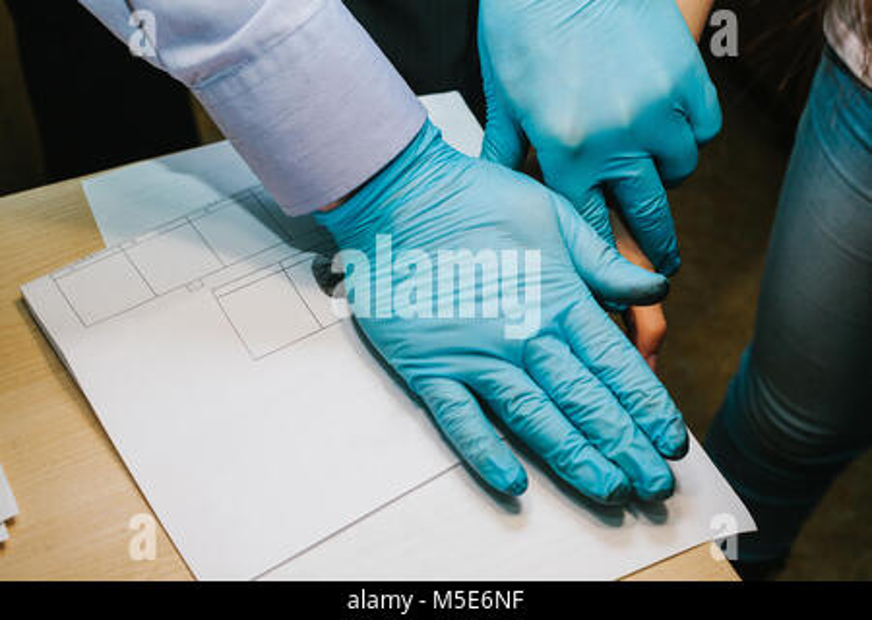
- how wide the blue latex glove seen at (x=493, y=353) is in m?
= 0.105
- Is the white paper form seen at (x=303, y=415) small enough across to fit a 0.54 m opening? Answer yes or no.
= Yes.
